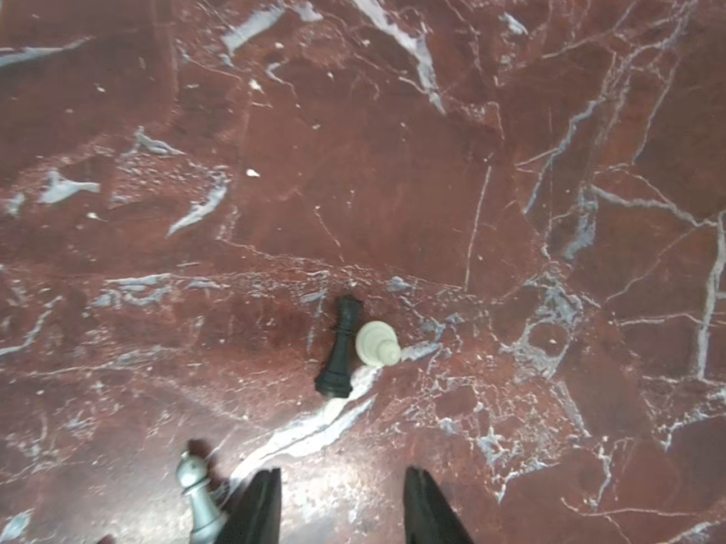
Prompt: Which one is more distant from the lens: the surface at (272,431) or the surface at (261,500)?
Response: surface at (272,431)

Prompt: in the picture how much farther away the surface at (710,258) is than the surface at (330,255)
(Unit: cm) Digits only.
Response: 3.2

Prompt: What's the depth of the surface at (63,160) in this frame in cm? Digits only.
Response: 16.7

